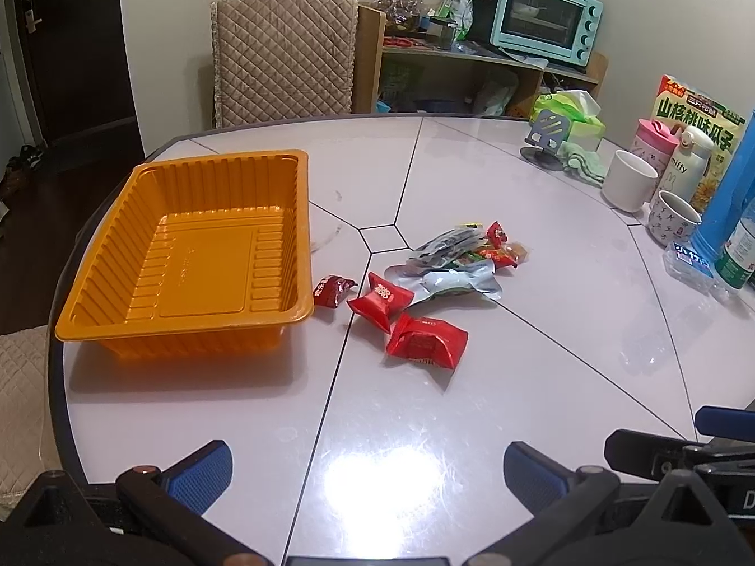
If you cut the photo in half but wanted to keep the orange plastic tray at x=196, y=262, which half would you keep, right or left? -> left
If a lid made to fit the orange plastic tray at x=196, y=262 were put over the patterned cup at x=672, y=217, would it be too small? -> no
Suppose a light puff of air blows the patterned cup slightly toward the camera's right. Do the patterned cup and the small dark red candy at x=429, y=341 end up closer together or further apart? -> further apart
If a slot were cut just big enough for the patterned cup to pass through lying flat, could the orange plastic tray at x=196, y=262 also pass through it? -> no
To put a marker next to the red foil packet at x=330, y=290 on the side farthest from the patterned cup, should it go on the left or right of the red foil packet at x=330, y=290 in the photo? -> left
Which is nearer to bumping into the bottom border of the picture: the small dark red candy at x=429, y=341 or the patterned cup? -> the small dark red candy
